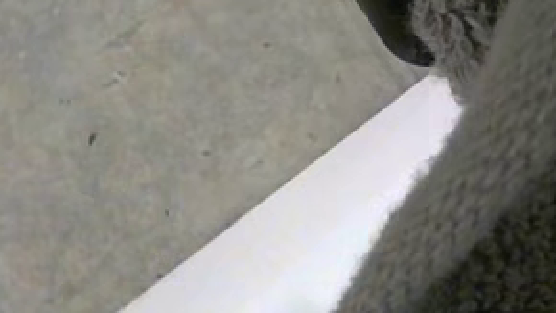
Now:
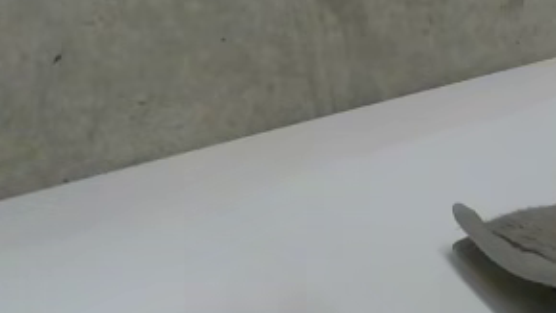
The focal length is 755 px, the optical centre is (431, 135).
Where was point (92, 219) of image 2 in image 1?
[228, 297]
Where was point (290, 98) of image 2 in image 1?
[365, 83]
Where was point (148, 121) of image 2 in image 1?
[222, 171]
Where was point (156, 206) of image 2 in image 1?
[296, 249]
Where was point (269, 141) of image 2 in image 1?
[368, 136]
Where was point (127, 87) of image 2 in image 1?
[183, 141]
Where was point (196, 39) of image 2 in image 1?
[237, 55]
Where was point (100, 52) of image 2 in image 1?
[137, 113]
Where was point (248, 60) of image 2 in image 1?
[302, 58]
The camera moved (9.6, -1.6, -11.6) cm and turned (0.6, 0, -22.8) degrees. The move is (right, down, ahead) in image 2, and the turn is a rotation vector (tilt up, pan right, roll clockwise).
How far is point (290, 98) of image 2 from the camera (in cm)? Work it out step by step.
In image 1: (365, 83)
Lens distortion: small
Without the rotation = (365, 83) rotated by (-0.6, 0, 22.8) degrees = (389, 69)
Shift in x = 389 − 290 = 99 px
Pixels from centre = 389 − 431 = -42 px
Depth = (focal length × move right − pixels from centre × move ahead) ÷ shift = (755 × 9.6 − (-42) × (-11.6)) ÷ 99 = (7248 − 487.2) ÷ 99 = 6760.8 ÷ 99 = 68.3 cm
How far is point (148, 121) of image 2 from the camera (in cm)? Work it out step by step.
In image 1: (222, 171)
Lens distortion: small
Without the rotation = (222, 171) rotated by (-0.6, 0, 22.8) degrees = (223, 95)
Shift in x = 223 − 148 = 75 px
Pixels from centre = 223 − 431 = -208 px
Depth = (focal length × move right − pixels from centre × move ahead) ÷ shift = (755 × 9.6 − (-208) × (-11.6)) ÷ 75 = (7248 − 2412.8) ÷ 75 = 4835.2 ÷ 75 = 64.5 cm
